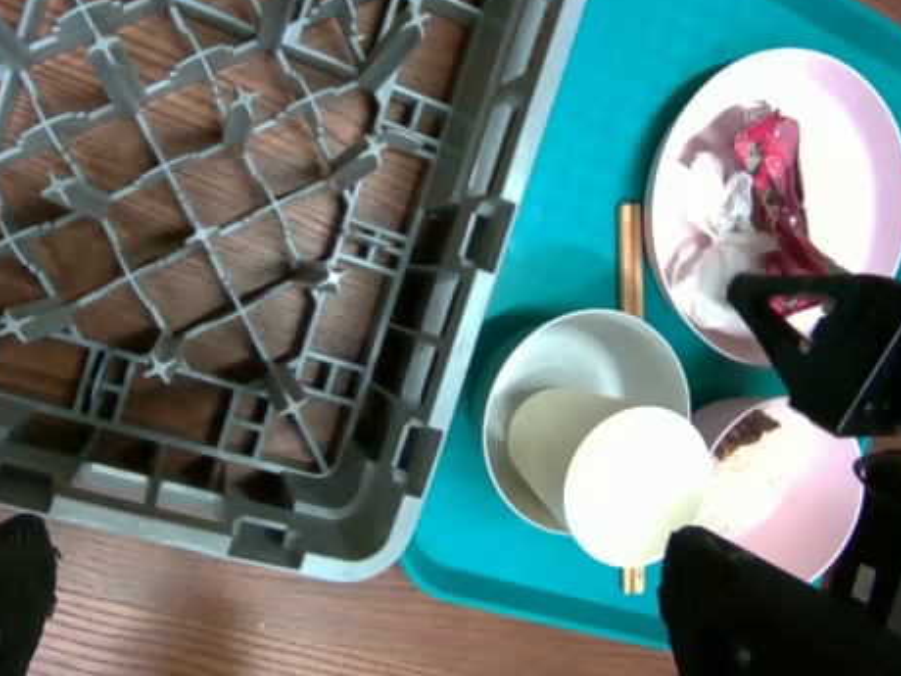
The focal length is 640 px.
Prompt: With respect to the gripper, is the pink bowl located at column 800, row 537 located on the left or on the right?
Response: Right

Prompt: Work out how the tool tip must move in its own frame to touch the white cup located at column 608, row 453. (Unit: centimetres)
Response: Right 11.2 cm, down 10.6 cm, forward 16.2 cm

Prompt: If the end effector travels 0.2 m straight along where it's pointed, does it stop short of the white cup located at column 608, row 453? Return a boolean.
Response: False

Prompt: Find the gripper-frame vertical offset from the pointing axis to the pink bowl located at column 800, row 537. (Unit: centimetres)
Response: Down 22.0 cm

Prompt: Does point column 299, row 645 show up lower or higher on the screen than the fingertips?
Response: Lower

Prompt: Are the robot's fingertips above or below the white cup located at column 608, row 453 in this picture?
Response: Below

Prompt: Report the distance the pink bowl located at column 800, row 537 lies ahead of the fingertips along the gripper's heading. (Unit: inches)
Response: Around 8.9 in

